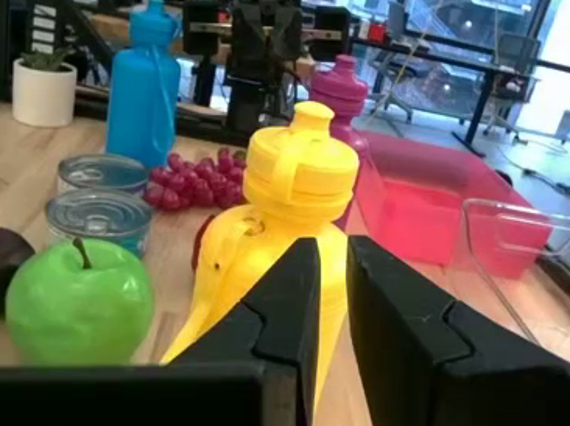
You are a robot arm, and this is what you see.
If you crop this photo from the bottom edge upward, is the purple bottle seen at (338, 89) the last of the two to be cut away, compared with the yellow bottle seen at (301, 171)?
Yes.
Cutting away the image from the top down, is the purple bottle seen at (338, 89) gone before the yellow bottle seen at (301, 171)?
Yes.
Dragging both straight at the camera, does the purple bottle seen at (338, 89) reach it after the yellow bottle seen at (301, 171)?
Yes.
